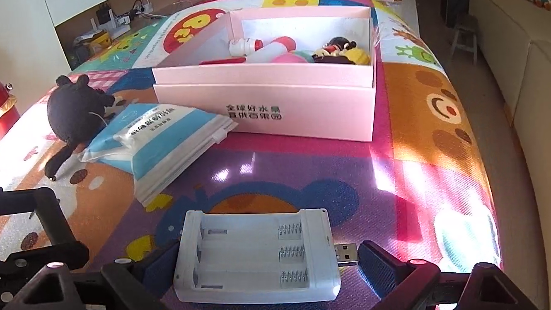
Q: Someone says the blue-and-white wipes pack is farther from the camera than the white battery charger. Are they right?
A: Yes.
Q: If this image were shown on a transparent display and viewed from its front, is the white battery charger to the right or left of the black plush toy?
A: Right.
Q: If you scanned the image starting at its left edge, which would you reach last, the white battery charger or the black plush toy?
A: The white battery charger.
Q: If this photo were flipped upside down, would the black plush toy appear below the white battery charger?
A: Yes.
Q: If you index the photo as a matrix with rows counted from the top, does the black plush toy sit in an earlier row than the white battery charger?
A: Yes.
